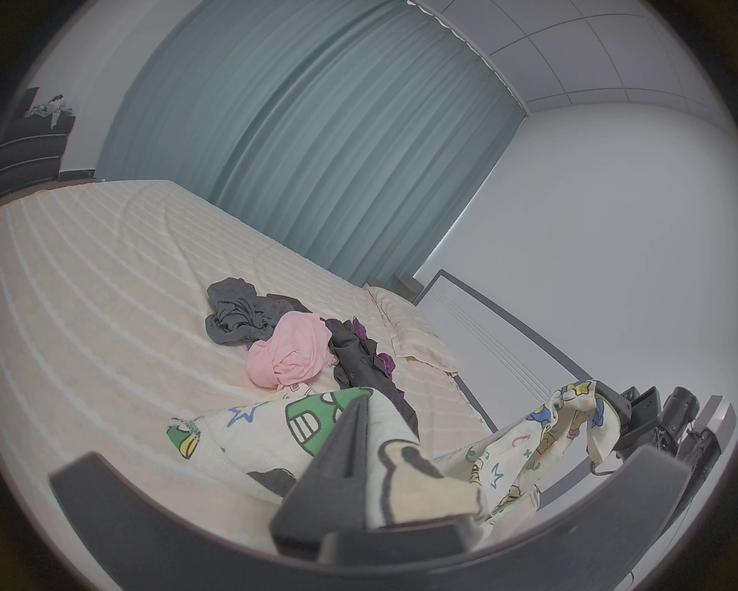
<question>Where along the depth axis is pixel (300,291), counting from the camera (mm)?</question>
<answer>783 mm.</answer>
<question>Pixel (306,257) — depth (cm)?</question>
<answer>153.8 cm.</answer>
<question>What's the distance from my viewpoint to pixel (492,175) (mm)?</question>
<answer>1479 mm.</answer>
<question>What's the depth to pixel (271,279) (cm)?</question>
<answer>71.6 cm.</answer>
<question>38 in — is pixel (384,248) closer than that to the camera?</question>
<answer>No.</answer>
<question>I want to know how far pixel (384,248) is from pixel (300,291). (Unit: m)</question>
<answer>1.078 m.</answer>
